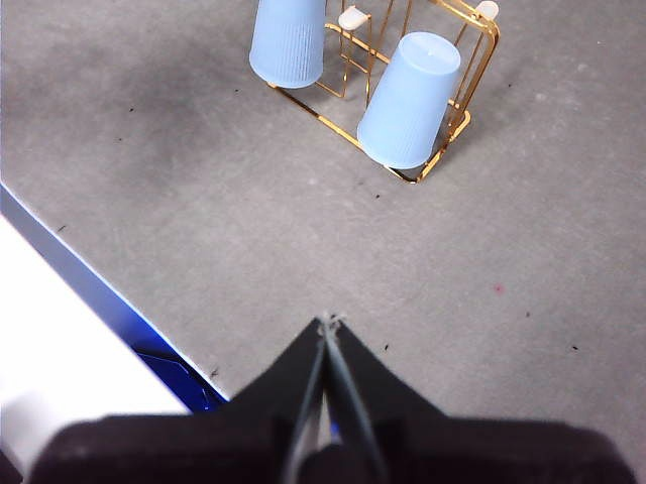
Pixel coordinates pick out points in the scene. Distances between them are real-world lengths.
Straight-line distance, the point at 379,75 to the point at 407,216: 19.4 centimetres.
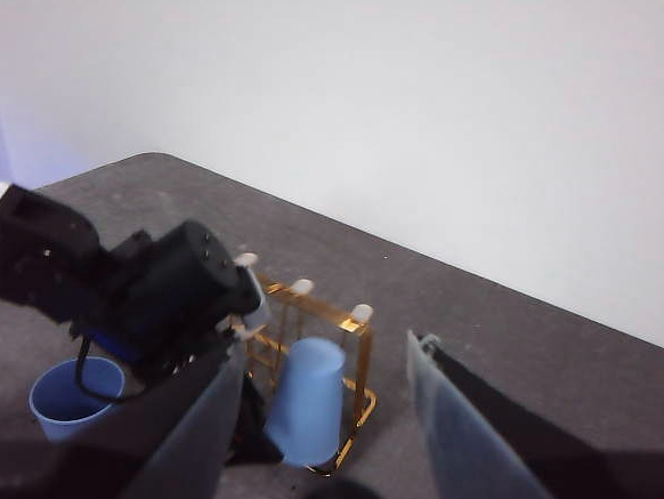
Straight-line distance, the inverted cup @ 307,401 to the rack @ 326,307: 9.4 centimetres.
